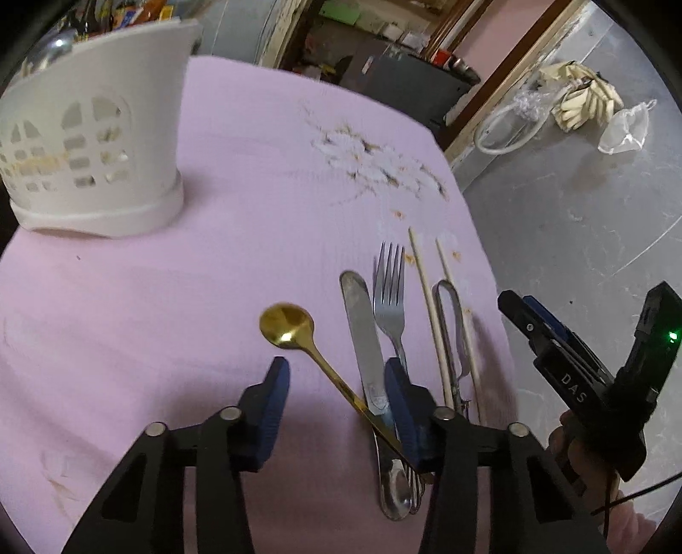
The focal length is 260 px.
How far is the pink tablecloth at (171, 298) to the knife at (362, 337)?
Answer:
0.115 m
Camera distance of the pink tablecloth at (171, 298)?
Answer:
0.123 m
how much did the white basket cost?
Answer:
can't tell from the photo
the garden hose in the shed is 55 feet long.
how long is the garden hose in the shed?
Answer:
the garden hose is 55 feet long.
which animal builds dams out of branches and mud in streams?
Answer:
beavers build dams like that.
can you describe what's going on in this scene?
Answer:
a black gripper is held over a table with a pinkish-purple cover, where a gold spoon, a fork, a knife and some other utensils are laid out. a white basket with holes in its side sits at the upper left. a grey floor and some cluttered furniture show in the background.
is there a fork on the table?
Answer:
yes, there is
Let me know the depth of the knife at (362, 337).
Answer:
0.160 m
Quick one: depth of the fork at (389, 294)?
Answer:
0.184 m
